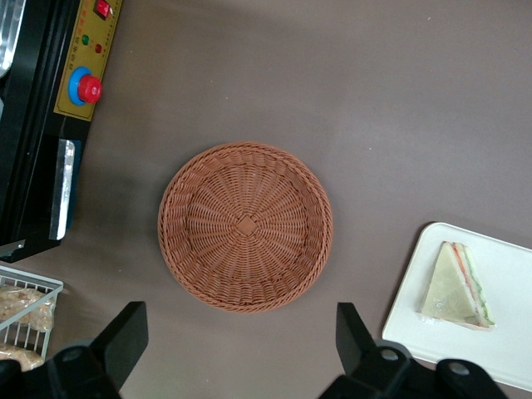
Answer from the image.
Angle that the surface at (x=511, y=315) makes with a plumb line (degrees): 90°
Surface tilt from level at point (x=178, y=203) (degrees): 52°
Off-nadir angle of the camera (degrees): 8°
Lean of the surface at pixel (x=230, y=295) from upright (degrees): 37°
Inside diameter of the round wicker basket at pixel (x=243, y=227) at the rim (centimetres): 27.1cm
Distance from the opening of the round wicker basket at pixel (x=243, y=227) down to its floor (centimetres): 4.5cm
